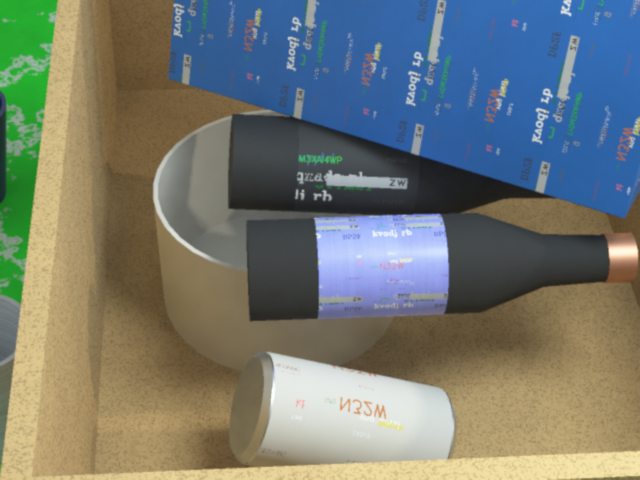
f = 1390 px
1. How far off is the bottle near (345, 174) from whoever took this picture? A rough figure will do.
34 inches
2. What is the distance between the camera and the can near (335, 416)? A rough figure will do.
31 inches
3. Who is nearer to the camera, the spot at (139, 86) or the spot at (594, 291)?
the spot at (594, 291)
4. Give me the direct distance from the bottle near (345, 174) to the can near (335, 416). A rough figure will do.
6 inches
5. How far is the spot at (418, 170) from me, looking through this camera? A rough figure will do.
34 inches
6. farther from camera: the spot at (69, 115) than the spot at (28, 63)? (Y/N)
N
